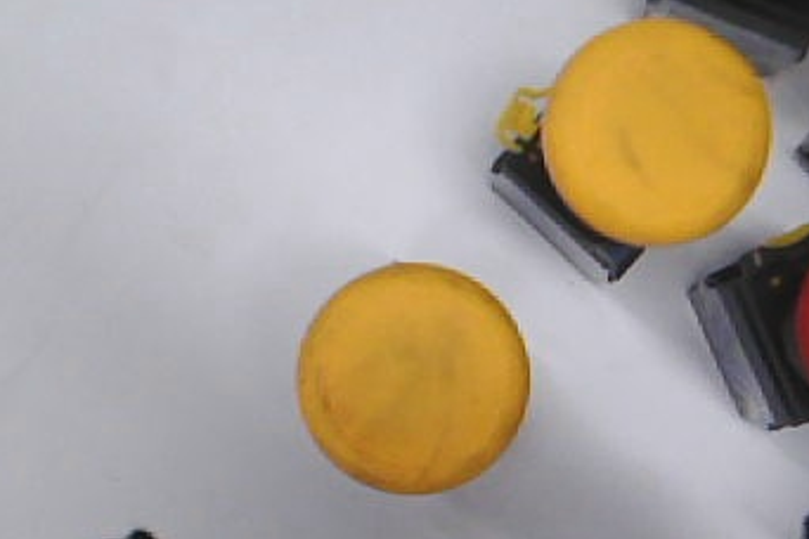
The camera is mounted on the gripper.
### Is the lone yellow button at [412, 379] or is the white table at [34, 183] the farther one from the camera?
The white table is deeper.

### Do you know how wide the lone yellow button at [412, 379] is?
About 3.9 cm.

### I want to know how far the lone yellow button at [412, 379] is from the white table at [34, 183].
Approximately 11.6 cm.

